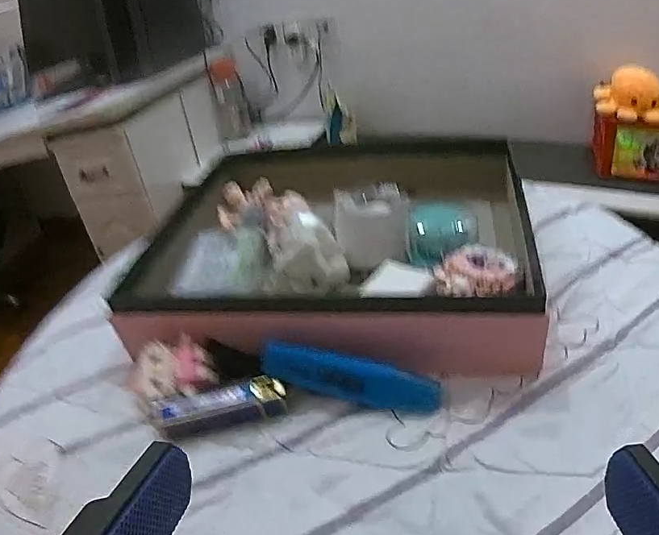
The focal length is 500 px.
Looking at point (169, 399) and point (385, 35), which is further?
point (385, 35)

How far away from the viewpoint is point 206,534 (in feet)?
0.73

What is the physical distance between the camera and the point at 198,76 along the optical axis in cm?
135.0

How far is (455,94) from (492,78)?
11.7 cm

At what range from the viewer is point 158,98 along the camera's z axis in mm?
1217

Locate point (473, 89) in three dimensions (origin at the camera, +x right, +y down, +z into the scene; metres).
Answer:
(0.387, -0.508, 1.295)

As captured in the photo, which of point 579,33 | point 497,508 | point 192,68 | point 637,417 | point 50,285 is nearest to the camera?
point 497,508

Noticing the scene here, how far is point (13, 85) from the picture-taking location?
179.3 centimetres

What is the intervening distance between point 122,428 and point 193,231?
191mm

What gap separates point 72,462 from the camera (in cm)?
26.9

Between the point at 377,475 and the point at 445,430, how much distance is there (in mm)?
45

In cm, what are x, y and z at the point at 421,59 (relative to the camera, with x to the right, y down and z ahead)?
(24.2, -59.0, 129.9)

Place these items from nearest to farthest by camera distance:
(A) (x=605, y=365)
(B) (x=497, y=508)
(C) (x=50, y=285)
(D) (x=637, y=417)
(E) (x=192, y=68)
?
(B) (x=497, y=508) → (D) (x=637, y=417) → (A) (x=605, y=365) → (E) (x=192, y=68) → (C) (x=50, y=285)

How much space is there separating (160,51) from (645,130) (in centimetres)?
127.5

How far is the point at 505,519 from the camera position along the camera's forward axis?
7.87 inches

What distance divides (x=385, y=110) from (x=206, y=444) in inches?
51.25

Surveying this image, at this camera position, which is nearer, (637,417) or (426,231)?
(637,417)

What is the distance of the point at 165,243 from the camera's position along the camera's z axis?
1.268 ft

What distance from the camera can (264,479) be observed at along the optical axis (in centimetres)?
24.5

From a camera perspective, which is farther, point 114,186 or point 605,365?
point 114,186

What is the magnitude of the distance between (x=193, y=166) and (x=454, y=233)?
117.6cm

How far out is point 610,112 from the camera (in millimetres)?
1001

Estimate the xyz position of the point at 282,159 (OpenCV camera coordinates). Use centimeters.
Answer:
(-4.7, -10.5, 48.1)
